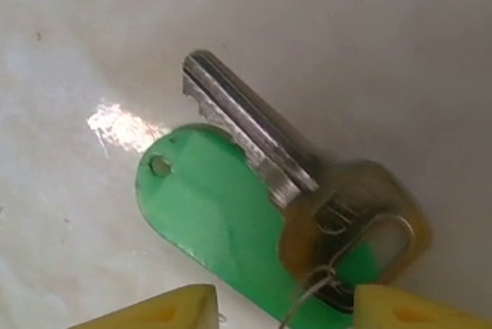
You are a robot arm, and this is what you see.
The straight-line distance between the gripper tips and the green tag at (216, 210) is two centimetres.
